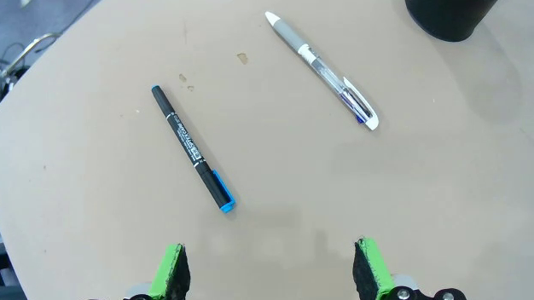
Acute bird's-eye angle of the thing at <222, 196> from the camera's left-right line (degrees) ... 56
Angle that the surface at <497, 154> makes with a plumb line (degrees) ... 90
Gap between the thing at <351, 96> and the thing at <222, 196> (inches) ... 4
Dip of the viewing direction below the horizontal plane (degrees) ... 78
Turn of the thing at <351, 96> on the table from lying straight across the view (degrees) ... 52
